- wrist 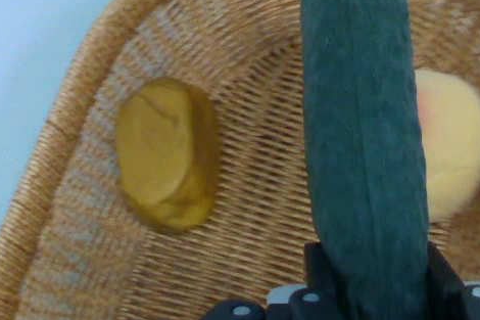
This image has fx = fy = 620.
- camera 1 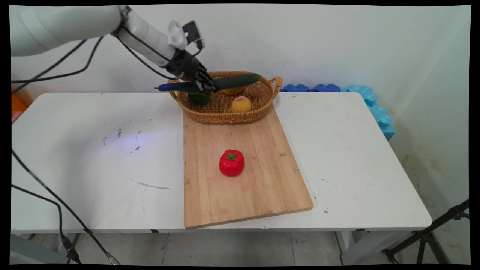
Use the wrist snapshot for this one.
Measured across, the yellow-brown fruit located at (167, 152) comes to 6 centimetres.
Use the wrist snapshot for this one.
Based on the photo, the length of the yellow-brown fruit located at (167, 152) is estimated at 9 centimetres.
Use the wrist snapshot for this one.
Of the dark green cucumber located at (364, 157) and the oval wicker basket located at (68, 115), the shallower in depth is the dark green cucumber.
